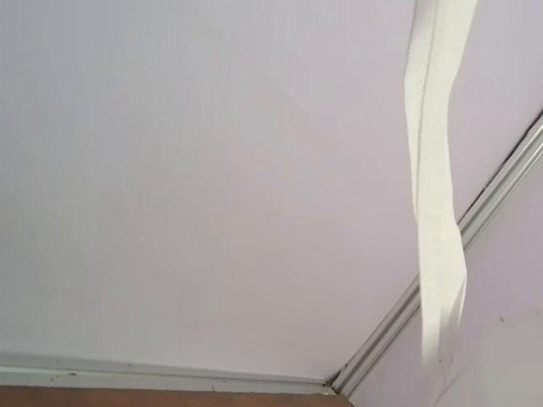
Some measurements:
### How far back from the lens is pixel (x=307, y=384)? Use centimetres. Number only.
75.8

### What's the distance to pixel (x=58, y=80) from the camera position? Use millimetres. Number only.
398

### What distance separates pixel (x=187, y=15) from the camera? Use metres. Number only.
0.422

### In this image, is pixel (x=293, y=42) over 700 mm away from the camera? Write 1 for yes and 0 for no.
0

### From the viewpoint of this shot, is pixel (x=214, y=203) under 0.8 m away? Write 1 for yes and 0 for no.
1

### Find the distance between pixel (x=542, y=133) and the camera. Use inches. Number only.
30.5

